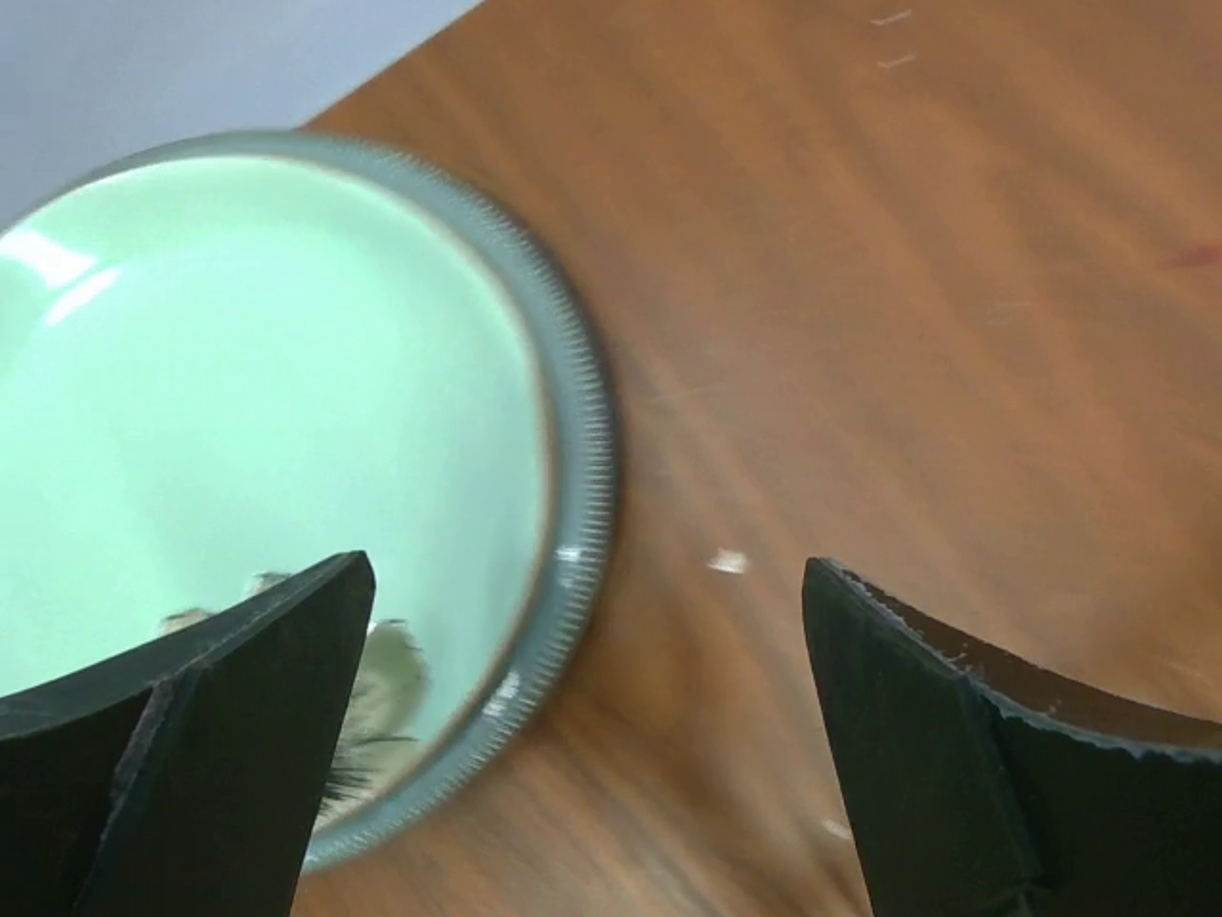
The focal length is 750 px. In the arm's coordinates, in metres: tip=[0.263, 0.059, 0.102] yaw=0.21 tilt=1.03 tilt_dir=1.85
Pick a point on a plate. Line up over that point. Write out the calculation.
Plate: pixel (287, 348)
Going straight down, the gripper lands at: (626, 593)
Error right in the picture ≈ -0.098 m
Error up in the picture ≈ 0.071 m
Picture right, in the arm's axes = (cos(yaw), sin(yaw)) = (cos(0.21), sin(0.21)) = (0.978, 0.208)
Picture up, in the arm's axes = (-sin(yaw), cos(yaw)) = (-0.208, 0.978)
Move = error right × picture right + error up × picture up = -0.098 × (0.978, 0.208) + 0.071 × (-0.208, 0.978) = (-0.111, 0.049) m
New position = tip + move = (0.263, 0.059) + (-0.111, 0.049) = (0.152, 0.108) m
Distance to move = √((-0.111)² + 0.049²) = 0.121 m
Lined up before moving (within 0.02 m)? 0.121 ≥ 0.02, so no
